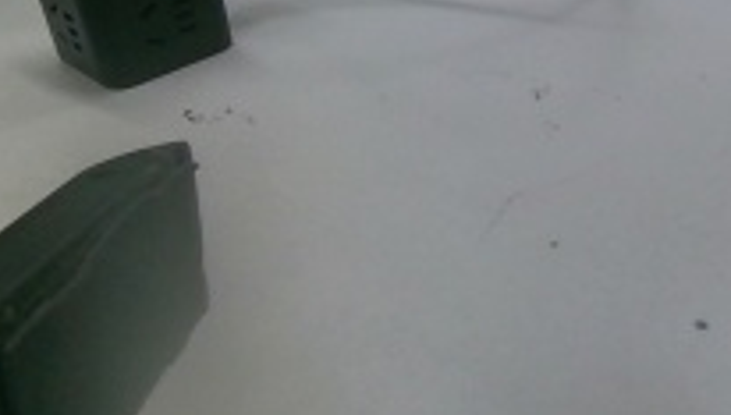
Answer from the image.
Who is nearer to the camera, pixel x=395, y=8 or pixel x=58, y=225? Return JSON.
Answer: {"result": "pixel x=58, y=225"}
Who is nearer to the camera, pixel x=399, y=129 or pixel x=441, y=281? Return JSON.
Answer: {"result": "pixel x=441, y=281"}
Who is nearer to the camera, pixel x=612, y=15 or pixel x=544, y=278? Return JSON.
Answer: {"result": "pixel x=544, y=278"}
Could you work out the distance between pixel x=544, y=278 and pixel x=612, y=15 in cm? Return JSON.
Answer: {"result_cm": 17.5}
